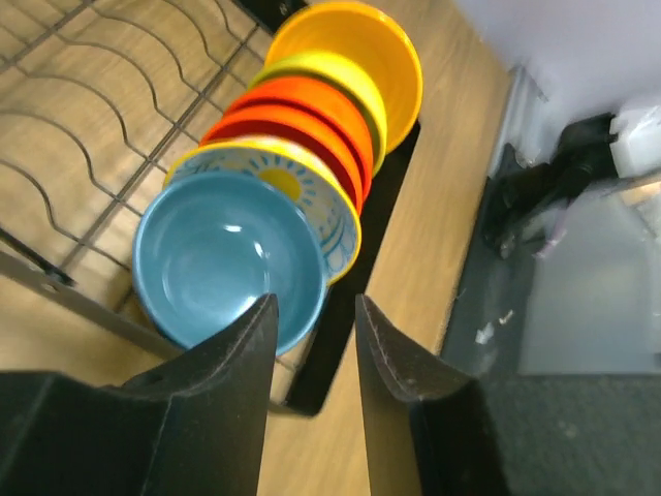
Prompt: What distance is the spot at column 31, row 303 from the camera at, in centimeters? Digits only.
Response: 22.8

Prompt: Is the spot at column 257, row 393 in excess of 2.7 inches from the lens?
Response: Yes

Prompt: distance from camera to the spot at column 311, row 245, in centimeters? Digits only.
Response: 25.2

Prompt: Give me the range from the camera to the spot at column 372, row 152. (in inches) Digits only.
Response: 10.9

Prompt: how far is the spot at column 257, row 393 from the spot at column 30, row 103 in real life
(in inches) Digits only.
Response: 10.3

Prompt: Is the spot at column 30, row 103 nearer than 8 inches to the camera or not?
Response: No

